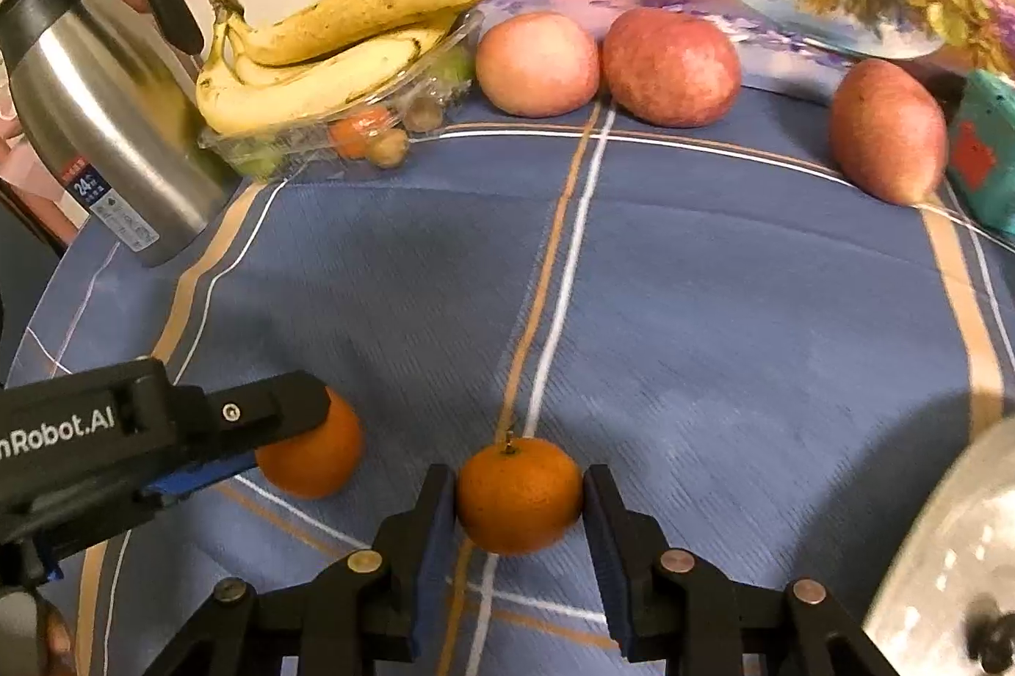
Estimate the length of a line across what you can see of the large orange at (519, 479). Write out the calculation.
True span ≈ 3.1 cm
Opposite edges: (519, 438), (519, 553)
Span in pixels = 553 - 438 = 115 px
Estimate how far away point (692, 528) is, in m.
0.133
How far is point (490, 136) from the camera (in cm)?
23.6
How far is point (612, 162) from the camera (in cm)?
20.8
